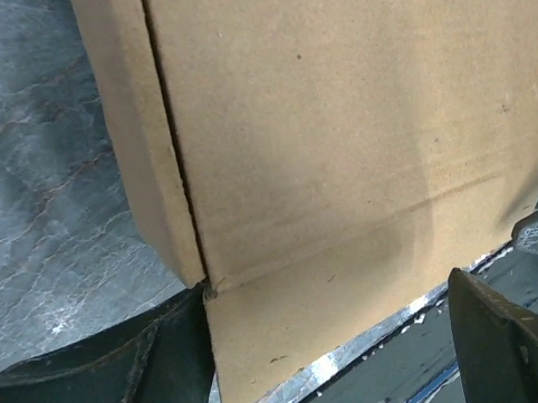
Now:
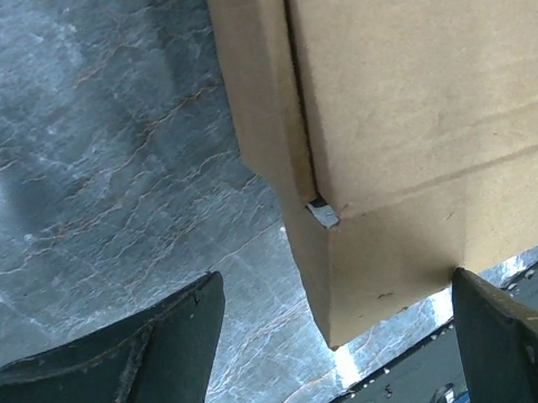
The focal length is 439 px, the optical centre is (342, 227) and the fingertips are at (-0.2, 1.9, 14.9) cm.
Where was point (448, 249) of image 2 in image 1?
[335, 309]
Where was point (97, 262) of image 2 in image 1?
[5, 325]
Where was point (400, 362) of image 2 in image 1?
[332, 384]
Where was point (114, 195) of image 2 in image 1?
[17, 262]
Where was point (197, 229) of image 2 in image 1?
[108, 283]
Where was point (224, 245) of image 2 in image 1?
[138, 295]
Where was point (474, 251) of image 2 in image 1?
[364, 306]
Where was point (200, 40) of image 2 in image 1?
[92, 110]
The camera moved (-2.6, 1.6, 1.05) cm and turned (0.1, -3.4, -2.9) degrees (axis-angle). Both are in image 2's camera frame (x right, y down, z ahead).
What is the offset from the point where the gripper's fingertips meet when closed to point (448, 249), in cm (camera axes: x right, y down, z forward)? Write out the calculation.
In image 1: (335, 309)
Lens distortion: small
Corrected for the turn = (335, 309) rotated by (-0.1, 3.4, 2.9) degrees = (357, 310)
Parallax in x = 357 − 448 = -91 px
Pixels from centre = 357 − 342 = 15 px
Depth = (focal length × move right − pixels from centre × move ahead) ÷ parallax = (439 × (-2.6) − 15 × 1.05) ÷ (-91) = (-1141.4 − 15.75) ÷ (-91) = -1157.15 ÷ (-91) = 12.7 cm
Right of the camera = (x − centre x) × depth ÷ focal length = (448 − 342) × 12.7 ÷ 439 = 3.1 cm
Down from the camera = (y − centre y) × depth ÷ focal length = (249 − 227) × 12.7 ÷ 439 = 0.6 cm
Offset = (right, down, depth) − fingertips = (3.1, 0.6, 12.7) − (-0.2, 1.9, 14.9) = (3.3, -1.3, -2.2) cm
If I closed now, would that point be between the fingertips? no
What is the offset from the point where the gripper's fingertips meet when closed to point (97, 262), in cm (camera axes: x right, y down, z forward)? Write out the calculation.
In image 1: (5, 325)
Lens distortion: small
Corrected for the turn = (5, 325) rotated by (-0.1, 3.4, 2.9) degrees = (40, 306)
Parallax in x = 40 − 97 = -57 px
Pixels from centre = 40 − 342 = -302 px
Depth = (focal length × move right − pixels from centre × move ahead) ÷ parallax = (439 × (-2.6) − (-302) × 1.05) ÷ (-57) = (-1141.4 − (-317.1)) ÷ (-57) = -824.3 ÷ (-57) = 14.5 cm
Right of the camera = (x − centre x) × depth ÷ focal length = (97 − 342) × 14.5 ÷ 439 = -8.1 cm
Down from the camera = (y − centre y) × depth ÷ focal length = (262 − 227) × 14.5 ÷ 439 = 1.2 cm
Offset = (right, down, depth) − fingertips = (-8.1, 1.2, 14.5) − (-0.2, 1.9, 14.9) = (-7.9, -0.7, -0.4) cm
If I closed now, would that point be between the fingertips? no
